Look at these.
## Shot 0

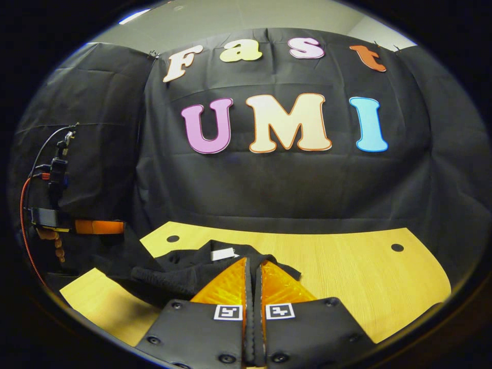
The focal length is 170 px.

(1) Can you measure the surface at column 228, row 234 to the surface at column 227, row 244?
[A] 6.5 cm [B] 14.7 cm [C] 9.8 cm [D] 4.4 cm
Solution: C
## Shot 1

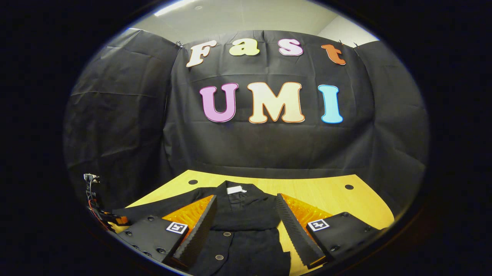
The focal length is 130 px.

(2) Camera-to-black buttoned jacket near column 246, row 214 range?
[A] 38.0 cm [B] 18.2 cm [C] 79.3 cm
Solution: A
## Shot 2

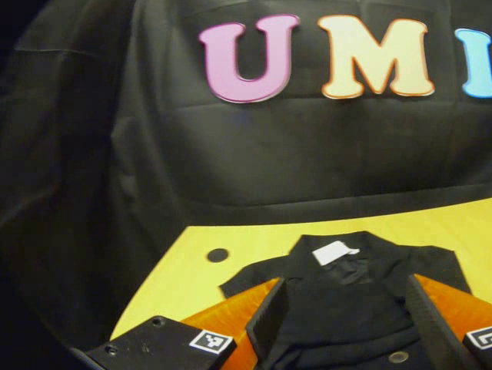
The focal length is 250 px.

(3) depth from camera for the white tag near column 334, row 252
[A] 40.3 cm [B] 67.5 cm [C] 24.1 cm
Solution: A
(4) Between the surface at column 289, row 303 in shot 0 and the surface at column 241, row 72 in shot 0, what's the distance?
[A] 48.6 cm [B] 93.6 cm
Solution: B
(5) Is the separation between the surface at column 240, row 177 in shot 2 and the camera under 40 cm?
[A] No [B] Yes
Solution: A
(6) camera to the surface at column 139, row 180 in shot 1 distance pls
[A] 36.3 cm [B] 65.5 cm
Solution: B
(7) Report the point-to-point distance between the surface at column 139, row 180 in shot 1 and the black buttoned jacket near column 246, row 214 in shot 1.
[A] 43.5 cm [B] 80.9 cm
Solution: B
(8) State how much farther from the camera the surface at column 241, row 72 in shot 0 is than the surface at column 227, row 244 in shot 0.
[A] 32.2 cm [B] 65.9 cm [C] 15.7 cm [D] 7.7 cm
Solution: C
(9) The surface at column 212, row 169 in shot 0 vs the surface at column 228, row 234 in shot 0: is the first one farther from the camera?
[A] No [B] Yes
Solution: B
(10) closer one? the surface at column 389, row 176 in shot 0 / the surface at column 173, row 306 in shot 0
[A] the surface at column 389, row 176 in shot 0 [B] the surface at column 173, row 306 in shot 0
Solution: B
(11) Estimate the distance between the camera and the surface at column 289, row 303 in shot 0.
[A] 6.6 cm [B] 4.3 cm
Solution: A
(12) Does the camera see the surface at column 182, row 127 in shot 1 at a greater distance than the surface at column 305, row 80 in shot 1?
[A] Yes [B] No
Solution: A
